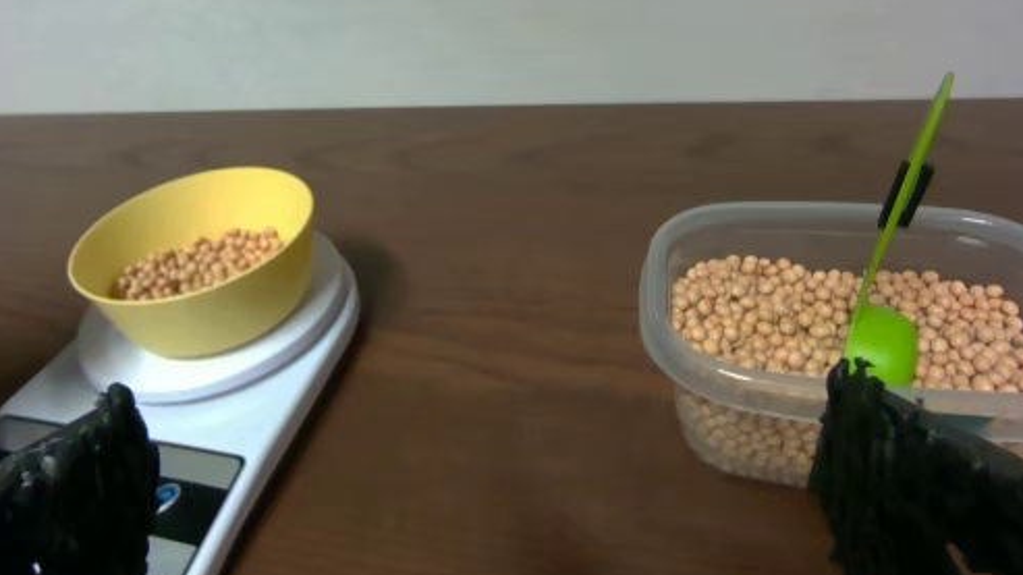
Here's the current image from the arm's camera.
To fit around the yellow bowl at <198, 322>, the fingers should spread 11 centimetres.
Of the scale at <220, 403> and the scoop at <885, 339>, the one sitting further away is the scale.
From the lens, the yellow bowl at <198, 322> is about 30 centimetres away.
